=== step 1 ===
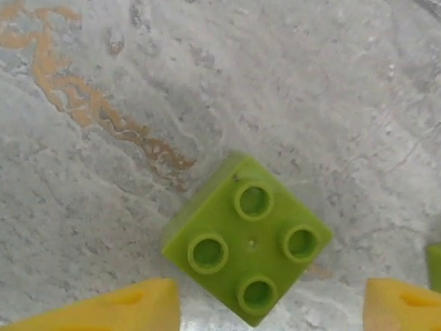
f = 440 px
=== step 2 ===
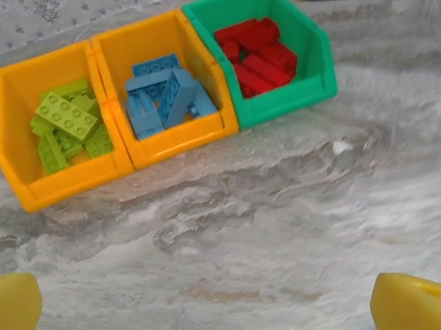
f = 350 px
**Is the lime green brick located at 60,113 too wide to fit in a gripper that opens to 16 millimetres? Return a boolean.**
True

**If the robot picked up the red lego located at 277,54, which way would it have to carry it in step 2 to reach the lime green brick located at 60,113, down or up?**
Down

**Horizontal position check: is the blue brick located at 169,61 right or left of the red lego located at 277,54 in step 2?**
Left

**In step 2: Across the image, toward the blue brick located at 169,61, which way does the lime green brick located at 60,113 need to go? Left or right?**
Right

